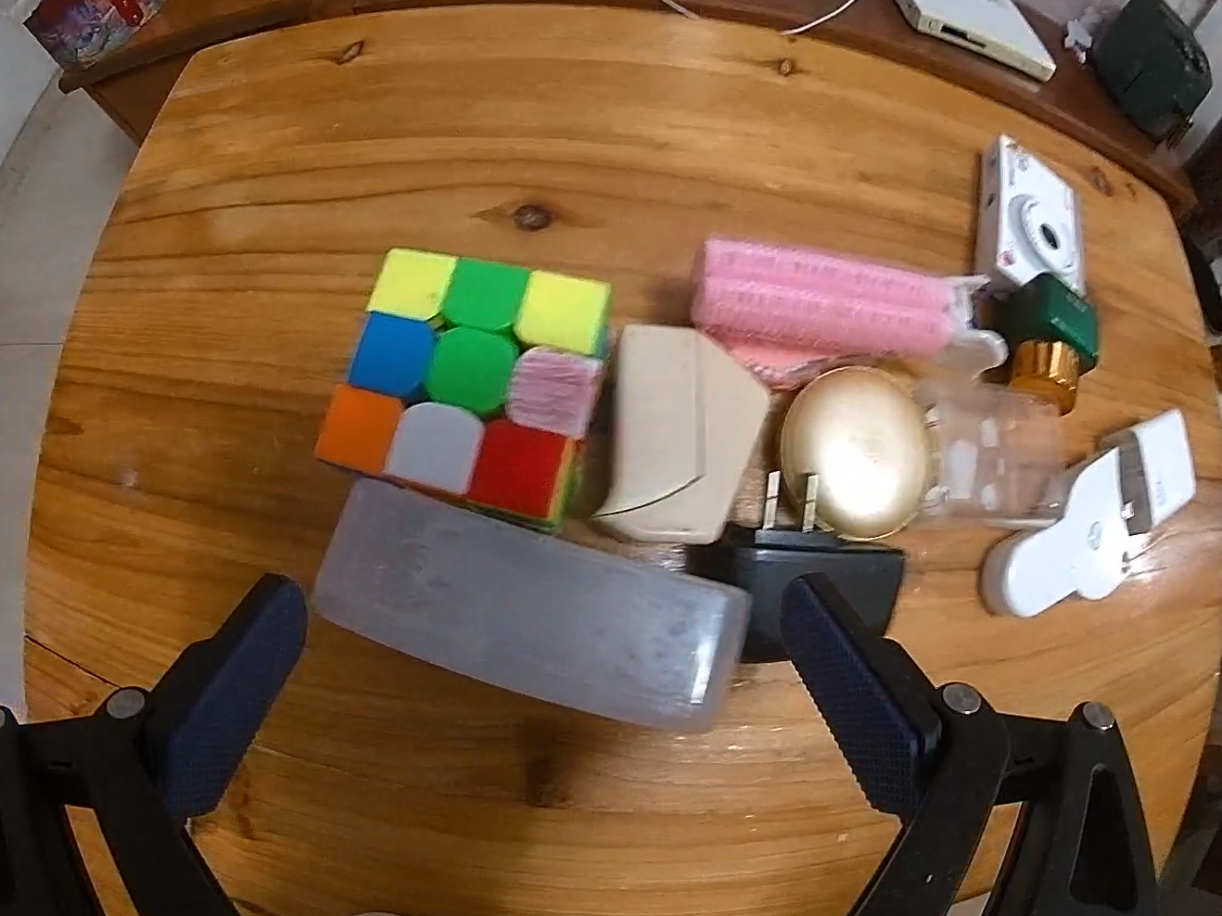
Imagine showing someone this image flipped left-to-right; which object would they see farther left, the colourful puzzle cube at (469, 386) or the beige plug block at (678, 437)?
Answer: The beige plug block
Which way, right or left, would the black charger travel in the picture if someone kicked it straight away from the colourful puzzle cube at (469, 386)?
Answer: Right
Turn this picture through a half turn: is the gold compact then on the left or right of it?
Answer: Left
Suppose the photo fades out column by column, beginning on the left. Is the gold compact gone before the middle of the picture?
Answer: No
